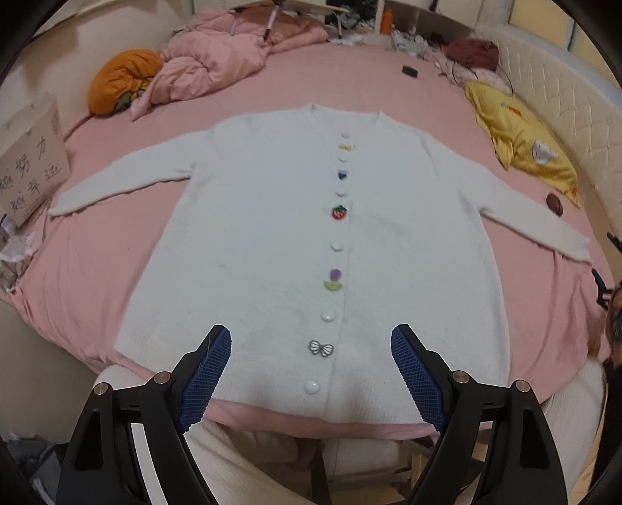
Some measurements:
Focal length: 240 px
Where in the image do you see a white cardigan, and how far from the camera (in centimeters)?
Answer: column 272, row 233, 30.3 cm
